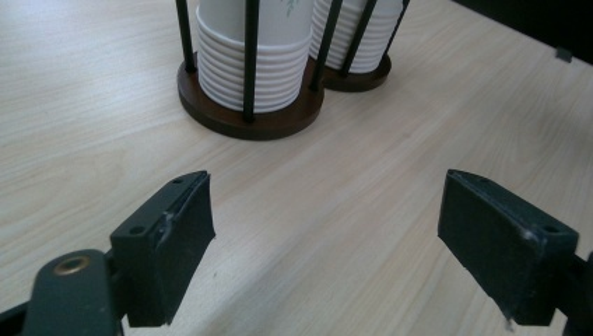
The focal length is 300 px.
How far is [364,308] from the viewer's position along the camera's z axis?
0.465 feet

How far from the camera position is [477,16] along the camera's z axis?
497 millimetres

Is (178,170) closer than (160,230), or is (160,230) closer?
(160,230)

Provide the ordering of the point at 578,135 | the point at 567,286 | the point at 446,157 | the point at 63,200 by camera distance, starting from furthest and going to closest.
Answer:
the point at 578,135 → the point at 446,157 → the point at 63,200 → the point at 567,286

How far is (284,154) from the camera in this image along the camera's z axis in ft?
0.64

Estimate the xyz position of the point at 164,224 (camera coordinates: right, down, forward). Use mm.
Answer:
(-29, 13, 68)

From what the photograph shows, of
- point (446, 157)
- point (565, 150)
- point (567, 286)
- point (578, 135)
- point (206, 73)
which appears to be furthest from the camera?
point (578, 135)

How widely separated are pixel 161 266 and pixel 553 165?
0.31m

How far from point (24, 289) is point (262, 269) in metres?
0.10

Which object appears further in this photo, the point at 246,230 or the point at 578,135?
the point at 578,135

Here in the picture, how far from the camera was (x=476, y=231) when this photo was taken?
0.253 feet

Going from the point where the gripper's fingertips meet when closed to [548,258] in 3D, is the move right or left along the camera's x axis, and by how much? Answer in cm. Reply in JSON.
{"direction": "right", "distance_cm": 3.9}

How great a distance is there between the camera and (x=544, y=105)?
32.8 centimetres

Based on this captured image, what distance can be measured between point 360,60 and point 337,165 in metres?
0.10

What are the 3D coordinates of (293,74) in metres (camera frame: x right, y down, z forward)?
(-0.001, -0.059, 0.192)

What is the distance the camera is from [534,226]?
0.06 meters

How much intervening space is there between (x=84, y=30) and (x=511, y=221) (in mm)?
305

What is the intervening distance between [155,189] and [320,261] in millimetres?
94

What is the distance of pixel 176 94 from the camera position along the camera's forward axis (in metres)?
0.21

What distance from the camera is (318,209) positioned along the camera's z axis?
17.3 centimetres

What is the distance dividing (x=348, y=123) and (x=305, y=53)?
6.5 cm

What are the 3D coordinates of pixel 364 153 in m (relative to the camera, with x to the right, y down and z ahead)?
(0.049, -0.010, 0.213)

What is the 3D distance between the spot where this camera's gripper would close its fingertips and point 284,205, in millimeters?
62

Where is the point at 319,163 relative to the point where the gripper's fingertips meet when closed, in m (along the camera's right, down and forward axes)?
(0.005, -0.009, 0.085)

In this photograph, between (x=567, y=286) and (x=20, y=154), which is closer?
(x=567, y=286)

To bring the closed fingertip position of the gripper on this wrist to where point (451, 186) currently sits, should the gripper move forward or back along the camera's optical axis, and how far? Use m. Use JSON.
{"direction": "back", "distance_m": 0.025}

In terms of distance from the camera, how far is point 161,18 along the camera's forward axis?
0.28 meters
